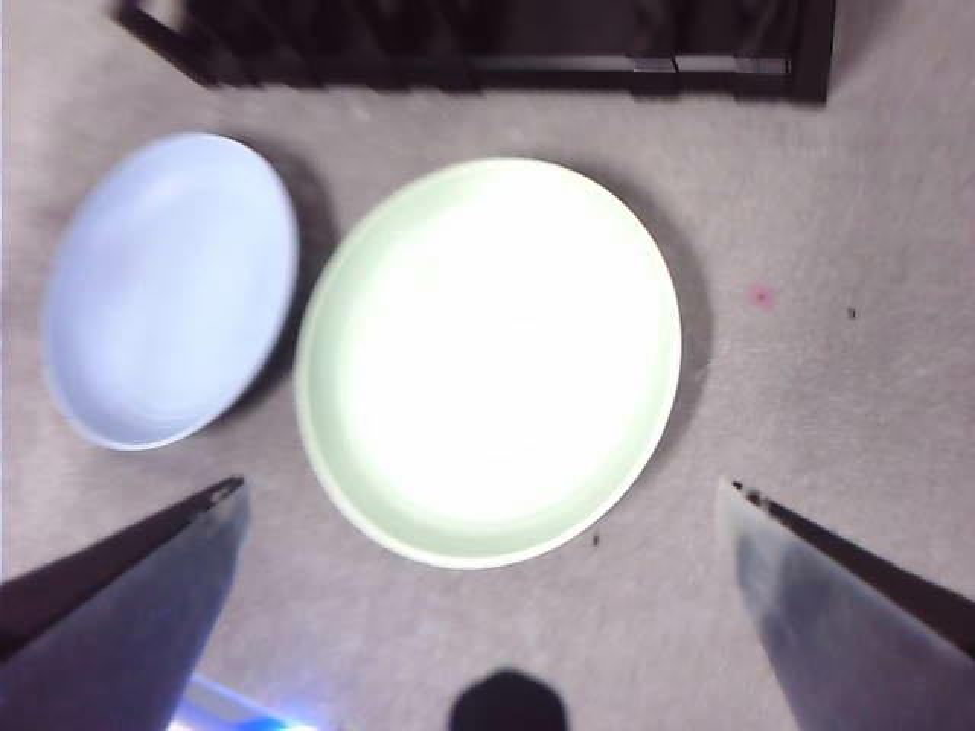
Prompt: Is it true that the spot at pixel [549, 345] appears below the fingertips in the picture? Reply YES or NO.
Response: NO.

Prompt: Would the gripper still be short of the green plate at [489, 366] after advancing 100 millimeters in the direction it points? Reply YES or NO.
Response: YES.

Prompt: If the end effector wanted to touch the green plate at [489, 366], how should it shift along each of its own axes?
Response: Left by 5 millimeters; down by 56 millimeters; forward by 212 millimeters.

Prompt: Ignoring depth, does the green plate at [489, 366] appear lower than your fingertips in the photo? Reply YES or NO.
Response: NO.

